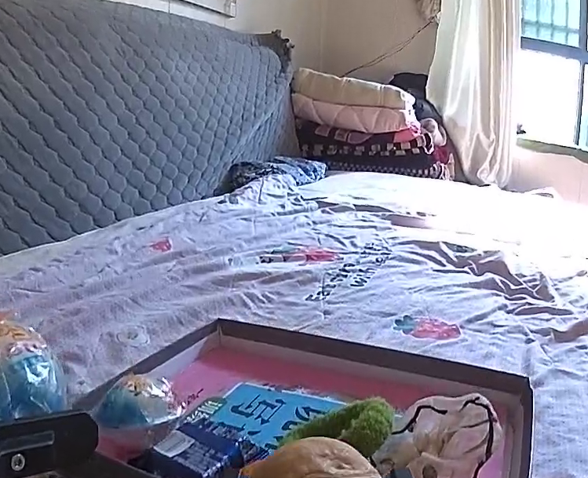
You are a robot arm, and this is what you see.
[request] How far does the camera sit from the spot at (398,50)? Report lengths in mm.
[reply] 2716
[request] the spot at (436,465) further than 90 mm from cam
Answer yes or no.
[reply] Yes
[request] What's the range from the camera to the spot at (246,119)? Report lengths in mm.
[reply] 1649
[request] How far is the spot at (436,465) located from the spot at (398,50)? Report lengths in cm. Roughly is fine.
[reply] 286
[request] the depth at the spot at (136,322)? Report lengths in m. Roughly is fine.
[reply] 0.50
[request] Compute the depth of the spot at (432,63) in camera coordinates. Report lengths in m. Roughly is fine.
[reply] 2.61
